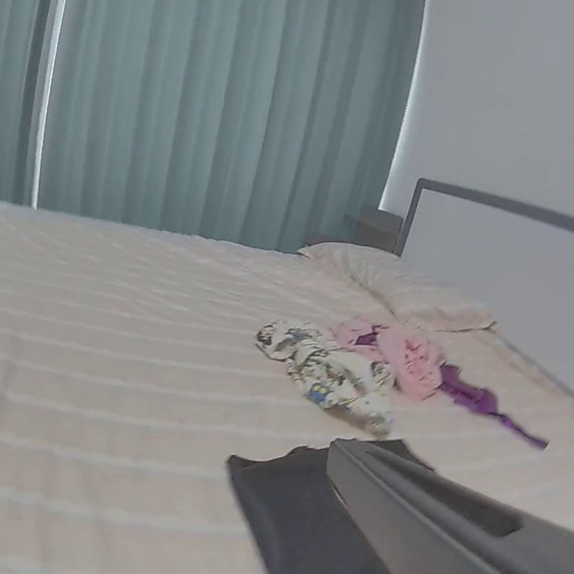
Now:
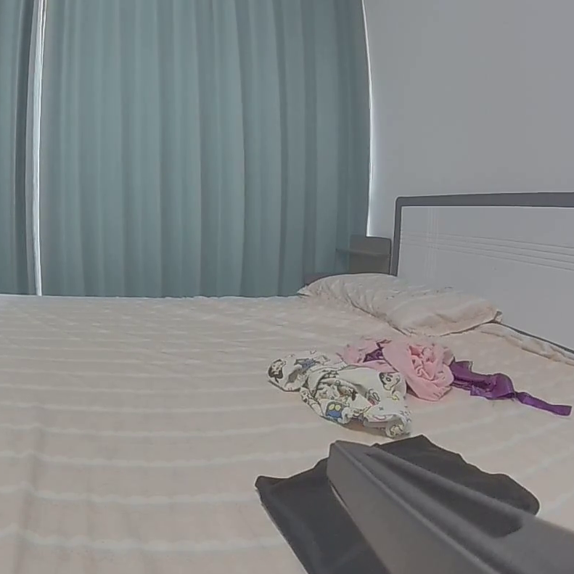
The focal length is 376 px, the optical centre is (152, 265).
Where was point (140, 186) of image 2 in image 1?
[156, 109]
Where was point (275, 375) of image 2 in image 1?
[263, 340]
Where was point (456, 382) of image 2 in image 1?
[442, 386]
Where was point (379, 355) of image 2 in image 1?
[372, 341]
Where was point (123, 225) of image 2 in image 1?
[132, 147]
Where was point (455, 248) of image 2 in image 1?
[466, 246]
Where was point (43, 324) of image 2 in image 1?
[31, 240]
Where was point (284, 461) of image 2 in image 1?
[259, 439]
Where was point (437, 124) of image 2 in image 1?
[479, 115]
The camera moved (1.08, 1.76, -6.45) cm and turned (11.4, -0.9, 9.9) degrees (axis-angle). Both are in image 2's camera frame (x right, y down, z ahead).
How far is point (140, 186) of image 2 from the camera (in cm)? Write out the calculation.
Same point in image 1: (156, 109)
Lens distortion: too large to triangulate
Depth by eye ≈ 185.3 cm
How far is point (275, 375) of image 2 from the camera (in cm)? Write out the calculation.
Same point in image 1: (263, 340)
Lens distortion: too large to triangulate
Depth by eye ≈ 74.0 cm
